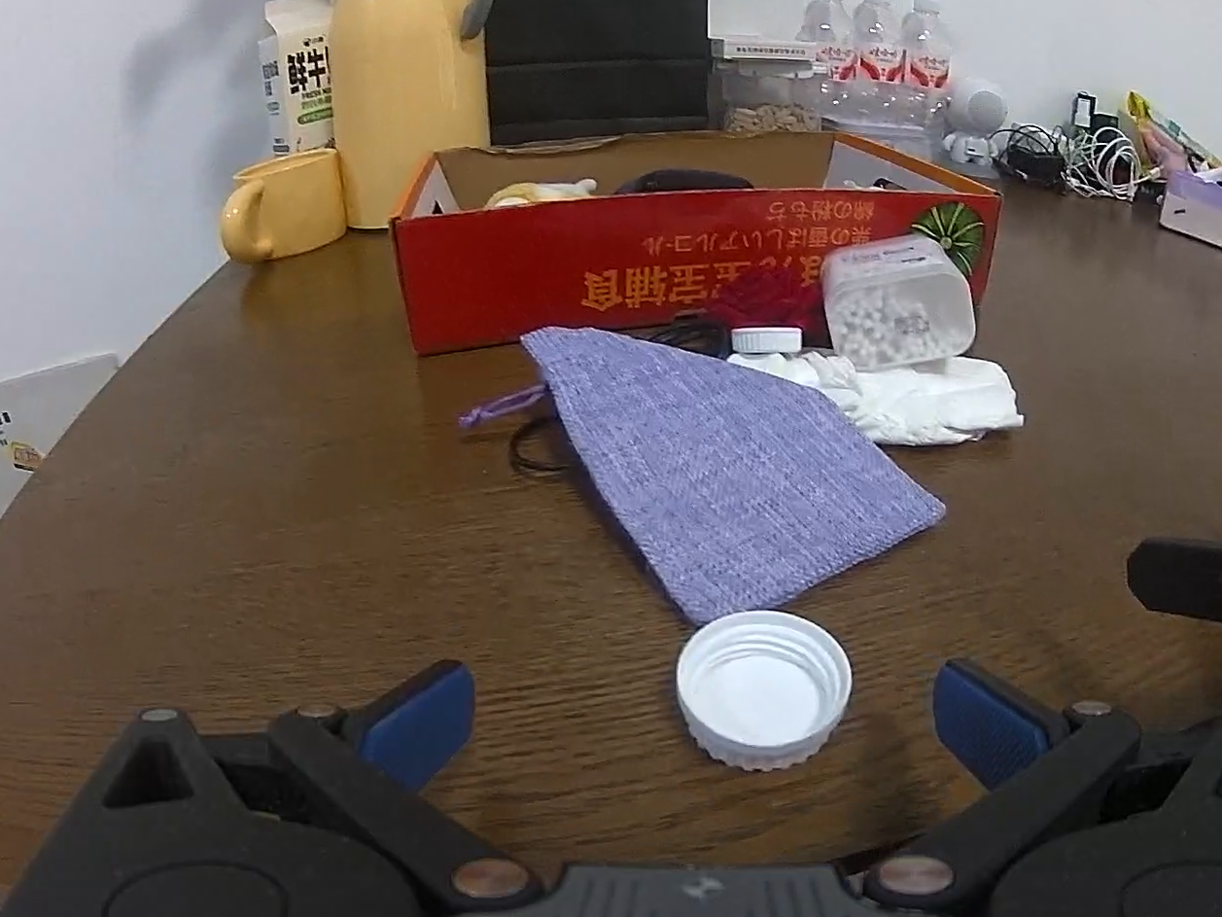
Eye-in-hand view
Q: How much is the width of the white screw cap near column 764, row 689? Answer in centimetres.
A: To fit around the white screw cap near column 764, row 689, the fingers should spread 4.1 cm.
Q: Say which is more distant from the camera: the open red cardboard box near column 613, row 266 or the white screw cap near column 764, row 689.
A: Out of the open red cardboard box near column 613, row 266 and the white screw cap near column 764, row 689, the one further from the camera is the open red cardboard box.
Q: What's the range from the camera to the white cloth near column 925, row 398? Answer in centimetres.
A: Looking through the camera, the white cloth near column 925, row 398 is about 28.9 cm away.
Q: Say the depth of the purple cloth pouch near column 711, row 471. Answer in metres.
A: The distance between the lens and the purple cloth pouch near column 711, row 471 is 0.237 m.
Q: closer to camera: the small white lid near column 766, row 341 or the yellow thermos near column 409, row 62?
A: The nearer to the camera, of the small white lid near column 766, row 341 and the yellow thermos near column 409, row 62, is the small white lid.
